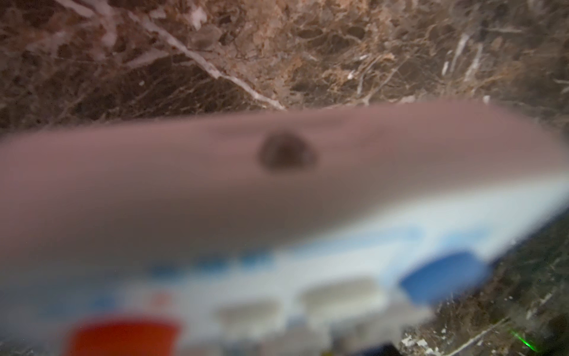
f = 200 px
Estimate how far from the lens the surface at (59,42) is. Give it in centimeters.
about 9.1 cm

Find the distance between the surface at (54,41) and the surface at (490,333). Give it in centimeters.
about 46.1 cm

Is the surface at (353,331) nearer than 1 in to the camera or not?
no

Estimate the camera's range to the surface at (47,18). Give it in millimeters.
about 88 mm

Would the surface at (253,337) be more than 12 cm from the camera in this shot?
no

